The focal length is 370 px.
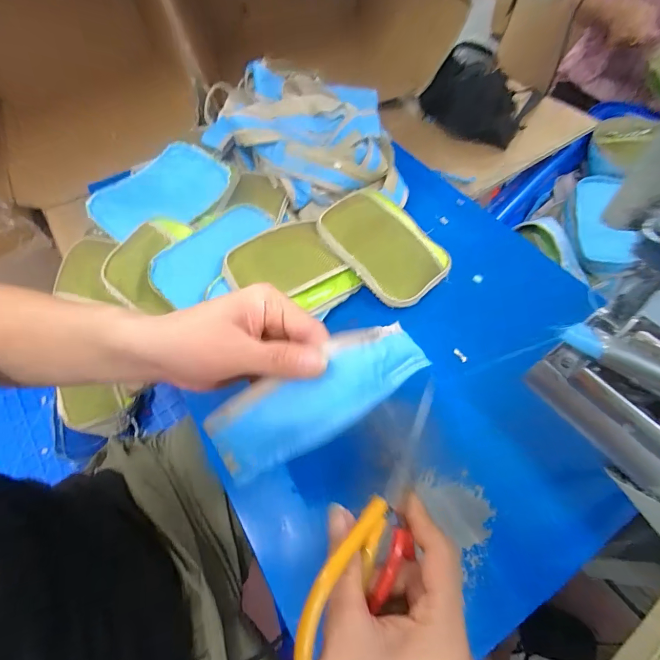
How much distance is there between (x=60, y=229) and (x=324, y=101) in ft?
1.820

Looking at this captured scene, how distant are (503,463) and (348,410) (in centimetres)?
31.1

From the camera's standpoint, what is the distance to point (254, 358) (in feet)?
0.761

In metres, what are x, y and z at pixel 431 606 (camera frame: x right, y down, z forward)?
(0.057, 0.156, 0.206)

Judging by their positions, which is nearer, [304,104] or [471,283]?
[471,283]

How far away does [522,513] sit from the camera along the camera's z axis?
410 mm

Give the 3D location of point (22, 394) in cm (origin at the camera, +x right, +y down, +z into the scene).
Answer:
(-68.5, 14.4, 81.7)

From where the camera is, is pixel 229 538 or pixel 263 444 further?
pixel 229 538

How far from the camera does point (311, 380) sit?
0.765 ft

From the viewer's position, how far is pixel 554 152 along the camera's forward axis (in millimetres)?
754

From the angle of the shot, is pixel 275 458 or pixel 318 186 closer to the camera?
pixel 275 458

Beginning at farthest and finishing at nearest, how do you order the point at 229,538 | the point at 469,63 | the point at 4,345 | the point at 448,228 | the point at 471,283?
the point at 469,63 → the point at 448,228 → the point at 471,283 → the point at 229,538 → the point at 4,345

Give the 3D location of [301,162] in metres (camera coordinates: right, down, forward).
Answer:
(-0.047, -0.276, 0.603)

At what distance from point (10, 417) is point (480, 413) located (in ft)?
3.090

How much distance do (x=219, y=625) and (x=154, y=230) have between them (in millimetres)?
464

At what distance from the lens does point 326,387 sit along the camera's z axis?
231mm

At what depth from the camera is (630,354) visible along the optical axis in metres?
0.178

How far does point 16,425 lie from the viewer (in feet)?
2.598

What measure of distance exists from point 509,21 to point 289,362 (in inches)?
98.08

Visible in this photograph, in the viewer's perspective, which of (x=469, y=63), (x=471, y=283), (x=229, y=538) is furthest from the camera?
(x=469, y=63)

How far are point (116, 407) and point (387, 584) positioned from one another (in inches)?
27.73

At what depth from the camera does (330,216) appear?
0.557m

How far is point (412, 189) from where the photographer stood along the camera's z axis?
63.4cm
